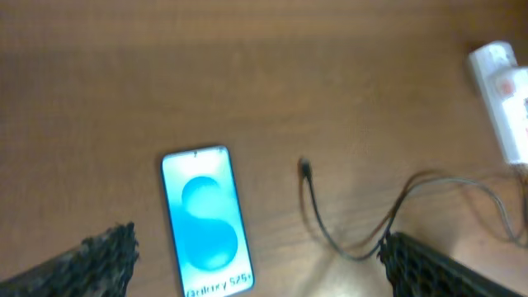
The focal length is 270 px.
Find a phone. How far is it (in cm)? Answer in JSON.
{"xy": [215, 267], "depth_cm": 28.3}
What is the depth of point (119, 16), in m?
0.309
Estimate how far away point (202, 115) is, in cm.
31.6
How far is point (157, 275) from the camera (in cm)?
27.1
